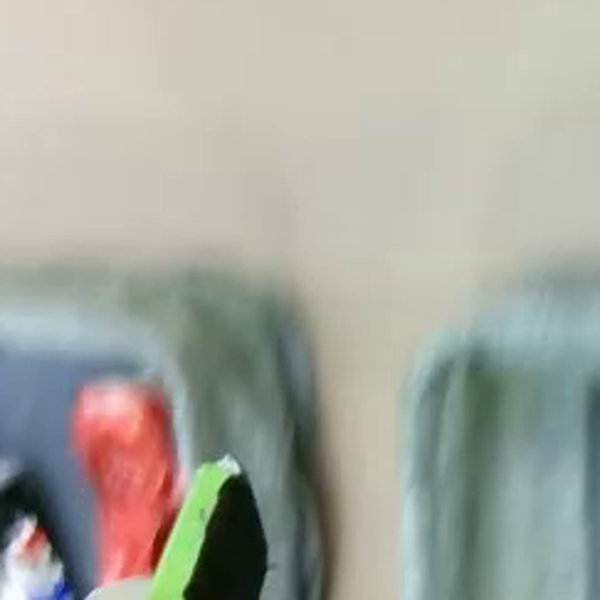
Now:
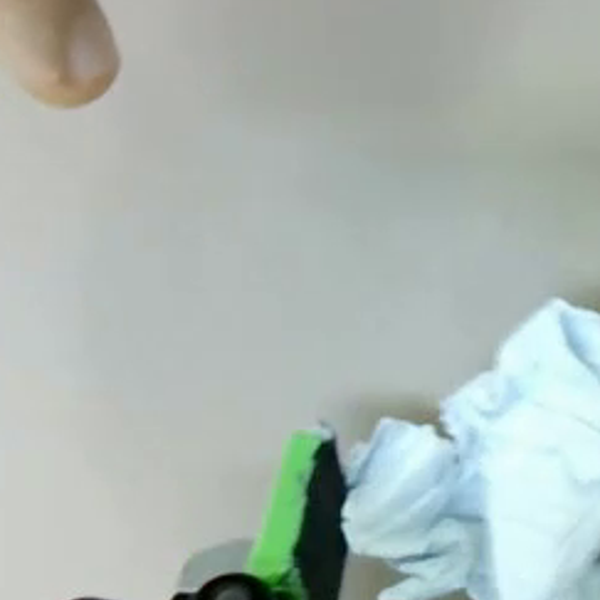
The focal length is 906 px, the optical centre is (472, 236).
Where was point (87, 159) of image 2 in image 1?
out of view
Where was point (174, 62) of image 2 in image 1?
out of view
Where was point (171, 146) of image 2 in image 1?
out of view
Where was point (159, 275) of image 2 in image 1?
out of view
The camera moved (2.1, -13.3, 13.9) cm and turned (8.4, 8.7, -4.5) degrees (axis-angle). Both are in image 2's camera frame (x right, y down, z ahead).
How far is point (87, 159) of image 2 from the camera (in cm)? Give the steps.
In image 1: out of view, so can't triangulate
Depth by eye ≈ 19.0 cm
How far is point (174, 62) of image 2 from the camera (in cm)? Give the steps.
In image 1: out of view, so can't triangulate
Depth by eye ≈ 18.6 cm
